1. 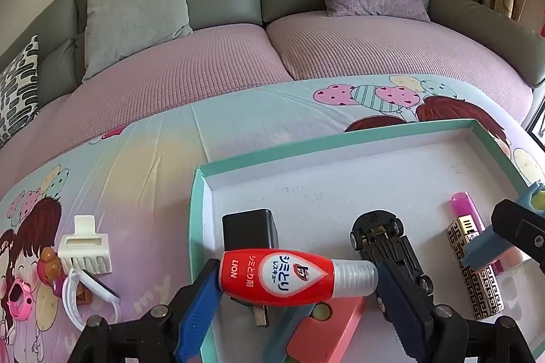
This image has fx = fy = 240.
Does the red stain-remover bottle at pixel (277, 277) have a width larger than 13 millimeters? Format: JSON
{"result": true}
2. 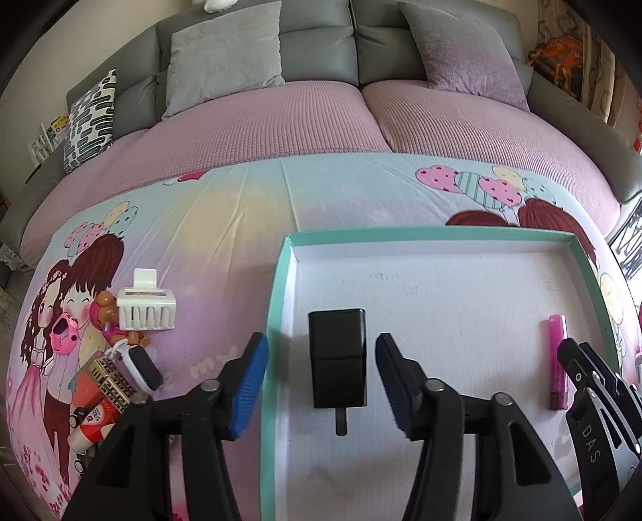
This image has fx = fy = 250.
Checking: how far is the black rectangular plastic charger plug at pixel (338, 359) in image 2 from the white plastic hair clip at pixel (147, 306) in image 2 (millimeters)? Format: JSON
{"result_mm": 147}
